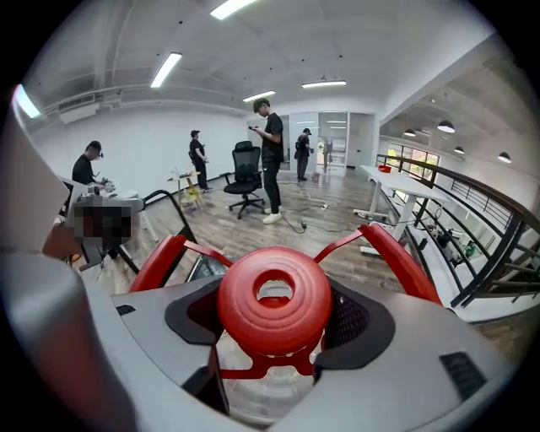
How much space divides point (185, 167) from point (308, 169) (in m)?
4.465

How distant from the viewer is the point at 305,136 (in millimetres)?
3076

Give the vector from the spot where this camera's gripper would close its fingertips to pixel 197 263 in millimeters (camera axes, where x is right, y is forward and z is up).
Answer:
(-643, 825, -353)

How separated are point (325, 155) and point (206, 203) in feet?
14.482

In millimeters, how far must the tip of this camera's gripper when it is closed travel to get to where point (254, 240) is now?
1409

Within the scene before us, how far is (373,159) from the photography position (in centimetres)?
354.7

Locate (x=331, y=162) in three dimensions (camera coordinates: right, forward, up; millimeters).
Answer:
(2176, 4554, 2068)

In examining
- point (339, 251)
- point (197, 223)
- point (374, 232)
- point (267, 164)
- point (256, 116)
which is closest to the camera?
point (374, 232)

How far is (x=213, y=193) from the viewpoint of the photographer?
3.151m

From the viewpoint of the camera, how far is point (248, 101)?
4.350m

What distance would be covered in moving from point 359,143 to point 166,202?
6609 mm

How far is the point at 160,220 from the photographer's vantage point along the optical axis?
1.985m

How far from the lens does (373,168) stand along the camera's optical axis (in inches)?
56.85

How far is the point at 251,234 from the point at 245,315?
154.4cm

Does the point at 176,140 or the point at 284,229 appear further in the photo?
the point at 176,140

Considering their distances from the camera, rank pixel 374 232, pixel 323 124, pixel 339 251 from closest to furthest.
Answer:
1. pixel 374 232
2. pixel 339 251
3. pixel 323 124

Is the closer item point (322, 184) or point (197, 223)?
point (197, 223)

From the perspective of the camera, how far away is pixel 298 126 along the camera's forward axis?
4206mm

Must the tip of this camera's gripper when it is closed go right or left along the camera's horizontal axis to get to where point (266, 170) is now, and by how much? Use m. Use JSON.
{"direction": "left", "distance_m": 0.111}

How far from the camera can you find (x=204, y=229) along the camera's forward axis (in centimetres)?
172.4

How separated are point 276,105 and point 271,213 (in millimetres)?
4848

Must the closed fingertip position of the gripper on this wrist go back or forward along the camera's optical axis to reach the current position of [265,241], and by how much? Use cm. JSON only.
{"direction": "forward", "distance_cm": 133.2}

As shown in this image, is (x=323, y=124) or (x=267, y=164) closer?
(x=267, y=164)

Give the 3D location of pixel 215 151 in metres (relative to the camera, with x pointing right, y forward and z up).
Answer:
(-2.292, 4.312, 2.439)

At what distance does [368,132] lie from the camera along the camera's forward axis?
3.366 metres

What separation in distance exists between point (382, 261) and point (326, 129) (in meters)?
4.724

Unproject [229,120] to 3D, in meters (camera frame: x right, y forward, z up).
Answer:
(-1.923, 4.383, 3.932)
